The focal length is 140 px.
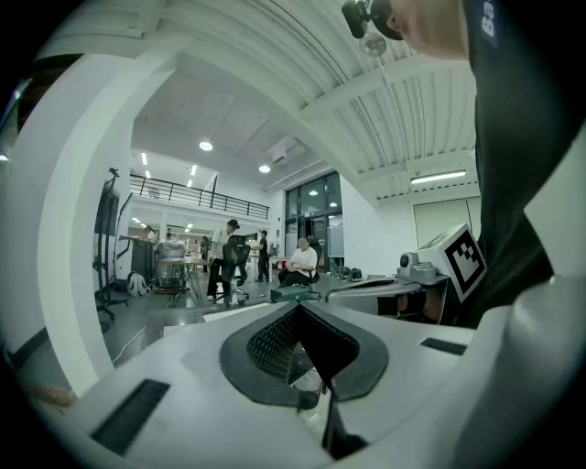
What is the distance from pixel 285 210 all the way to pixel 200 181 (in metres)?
5.092

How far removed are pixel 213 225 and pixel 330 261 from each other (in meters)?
5.476

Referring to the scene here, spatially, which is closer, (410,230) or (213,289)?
(213,289)

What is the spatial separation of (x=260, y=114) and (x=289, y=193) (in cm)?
433.7

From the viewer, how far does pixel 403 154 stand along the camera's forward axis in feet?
6.142

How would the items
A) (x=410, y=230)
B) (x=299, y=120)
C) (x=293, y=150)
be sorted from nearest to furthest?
(x=299, y=120), (x=410, y=230), (x=293, y=150)

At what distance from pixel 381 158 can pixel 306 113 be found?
1.698 metres

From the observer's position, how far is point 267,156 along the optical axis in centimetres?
614.8

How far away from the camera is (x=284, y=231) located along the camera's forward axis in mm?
7418

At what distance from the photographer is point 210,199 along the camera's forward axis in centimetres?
595.6

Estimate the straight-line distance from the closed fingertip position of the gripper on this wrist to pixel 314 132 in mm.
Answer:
1930

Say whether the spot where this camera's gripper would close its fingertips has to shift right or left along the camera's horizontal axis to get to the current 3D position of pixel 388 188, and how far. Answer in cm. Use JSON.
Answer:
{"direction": "right", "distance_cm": 258.9}

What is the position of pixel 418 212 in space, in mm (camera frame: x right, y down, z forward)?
(3645, -634, 3236)

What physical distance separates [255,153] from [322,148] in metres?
5.418

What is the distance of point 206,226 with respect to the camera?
18.637 feet

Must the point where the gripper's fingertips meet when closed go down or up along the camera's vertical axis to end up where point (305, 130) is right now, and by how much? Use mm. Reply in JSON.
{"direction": "up", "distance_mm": 1304}

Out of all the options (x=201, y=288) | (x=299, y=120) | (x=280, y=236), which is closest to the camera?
(x=299, y=120)

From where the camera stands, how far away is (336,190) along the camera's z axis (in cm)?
575.6

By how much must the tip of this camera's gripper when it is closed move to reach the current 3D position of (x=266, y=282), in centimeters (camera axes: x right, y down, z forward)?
(-83.6, 138.3, 373.7)

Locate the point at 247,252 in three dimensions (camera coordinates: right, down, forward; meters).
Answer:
(-0.814, 0.323, 2.271)

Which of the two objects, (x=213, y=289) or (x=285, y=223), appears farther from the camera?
(x=285, y=223)

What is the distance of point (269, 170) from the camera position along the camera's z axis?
7.029 metres

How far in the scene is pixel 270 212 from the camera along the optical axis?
7.979 meters

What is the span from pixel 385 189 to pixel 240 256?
400.8cm

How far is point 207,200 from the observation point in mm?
5681

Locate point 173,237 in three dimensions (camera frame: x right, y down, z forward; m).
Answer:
(-2.536, 0.088, 2.320)

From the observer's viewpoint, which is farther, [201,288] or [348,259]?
[348,259]
